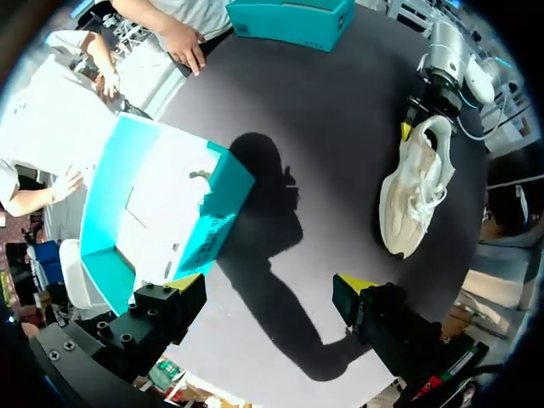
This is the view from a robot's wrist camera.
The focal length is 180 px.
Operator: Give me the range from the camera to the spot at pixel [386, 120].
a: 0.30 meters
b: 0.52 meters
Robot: a
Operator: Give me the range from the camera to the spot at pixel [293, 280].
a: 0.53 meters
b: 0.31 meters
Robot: b
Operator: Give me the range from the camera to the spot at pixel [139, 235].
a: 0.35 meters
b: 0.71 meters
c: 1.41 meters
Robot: a
